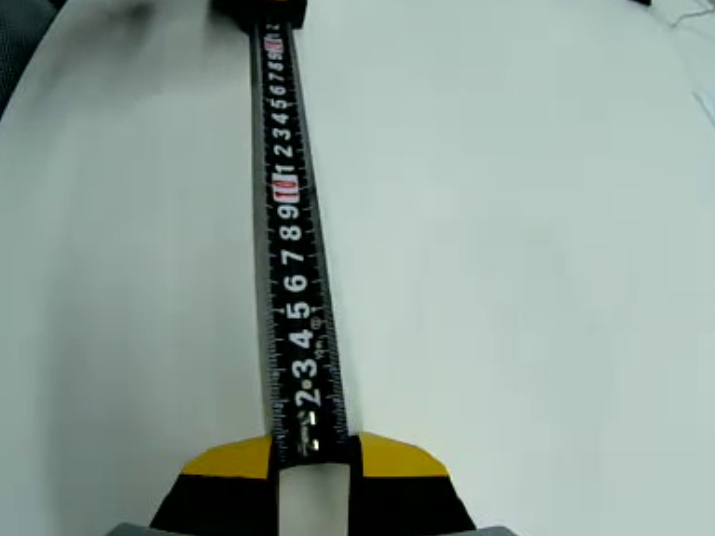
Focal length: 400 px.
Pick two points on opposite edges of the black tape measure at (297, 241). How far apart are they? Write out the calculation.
Real size ≈ 2.1 cm
Edge pixels: (258, 246), (321, 239)
Size in pixels = √((321 - 258)² + (246 - 239)²) = 63 px
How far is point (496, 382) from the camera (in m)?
0.135
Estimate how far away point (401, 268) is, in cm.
15.5
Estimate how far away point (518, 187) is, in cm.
17.1
